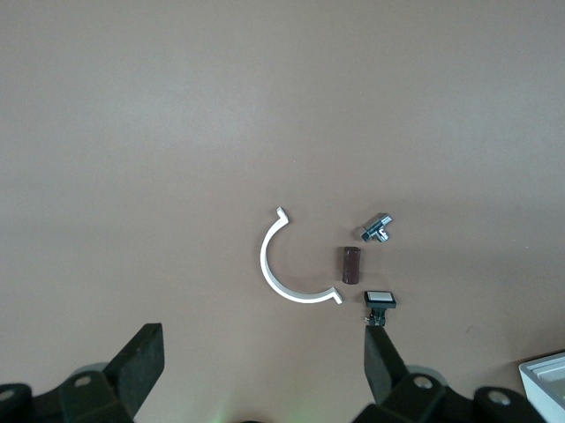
The surface at 42,374 — depth? Give it in cm. 68.9
The surface at 144,63 — depth? Give it in cm. 56.5
The surface at 353,58 — depth? Give it in cm. 54.6
The surface at 150,402 — depth? Give it in cm. 68.9
The surface at 320,155 — depth? Give it in cm. 57.7
